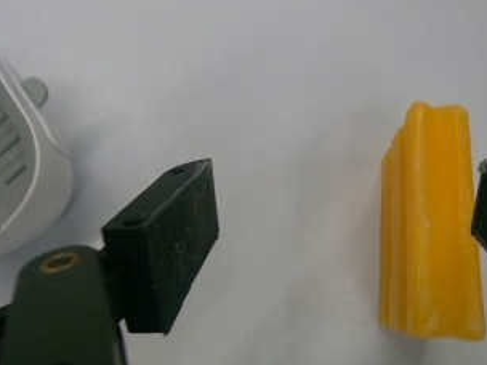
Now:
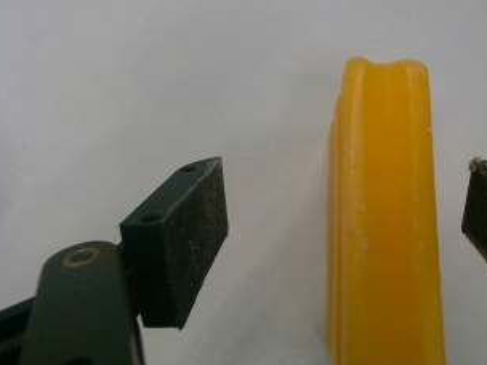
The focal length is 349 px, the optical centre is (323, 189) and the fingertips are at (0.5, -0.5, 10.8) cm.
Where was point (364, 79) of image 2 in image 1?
[424, 116]
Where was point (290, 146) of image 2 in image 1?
[351, 167]
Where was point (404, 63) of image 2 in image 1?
[451, 106]
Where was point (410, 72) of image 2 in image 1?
[456, 113]
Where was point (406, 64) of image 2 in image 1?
[452, 108]
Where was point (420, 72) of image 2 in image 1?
[462, 113]
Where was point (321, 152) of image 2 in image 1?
[376, 173]
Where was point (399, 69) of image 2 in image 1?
[448, 110]
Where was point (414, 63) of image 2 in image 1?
[458, 107]
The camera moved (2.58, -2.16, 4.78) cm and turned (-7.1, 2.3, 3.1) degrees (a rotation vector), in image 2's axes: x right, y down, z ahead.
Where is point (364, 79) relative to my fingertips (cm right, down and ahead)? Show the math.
In image 1: (424, 116)
Lens distortion: small
With the camera's turn undone = (424, 116) rotated by (7.1, -2.3, -3.1) degrees = (407, 65)
Parallax in x = 407 − 364 = 43 px
Pixels from centre = 407 − 323 = 84 px
Depth = (focal length × move right − pixels from centre × move ahead) ÷ parallax = (349 × 2.58 − 84 × 4.78) ÷ 43 = (900.42 − 401.52) ÷ 43 = 498.9 ÷ 43 = 11.6 cm
Right of the camera = (x − centre x) × depth ÷ focal length = (364 − 323) × 11.6 ÷ 349 = 1.4 cm
Down from the camera = (y − centre y) × depth ÷ focal length = (79 − 189) × 11.6 ÷ 349 = -3.7 cm
Offset = (right, down, depth) − fingertips = (1.4, -3.7, 11.6) − (0.5, -0.5, 10.8) = (0.9, -3.2, 0.8) cm
Between the fingers? no
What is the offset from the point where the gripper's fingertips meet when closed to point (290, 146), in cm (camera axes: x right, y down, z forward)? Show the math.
In image 1: (351, 167)
Lens distortion: small
With the camera's turn undone = (351, 167) rotated by (7.1, -2.3, -3.1) degrees = (335, 122)
Parallax in x = 335 − 290 = 45 px
Pixels from centre = 335 − 323 = 12 px
Depth = (focal length × move right − pixels from centre × move ahead) ÷ parallax = (349 × 2.58 − 12 × 4.78) ÷ 45 = (900.42 − 57.36) ÷ 45 = 843.06 ÷ 45 = 18.7 cm
Right of the camera = (x − centre x) × depth ÷ focal length = (290 − 323) × 18.7 ÷ 349 = -1.8 cm
Down from the camera = (y − centre y) × depth ÷ focal length = (146 − 189) × 18.7 ÷ 349 = -2.3 cm
Offset = (right, down, depth) − fingertips = (-1.8, -2.3, 18.7) − (0.5, -0.5, 10.8) = (-2.3, -1.8, 7.9) cm
Between the fingers? no
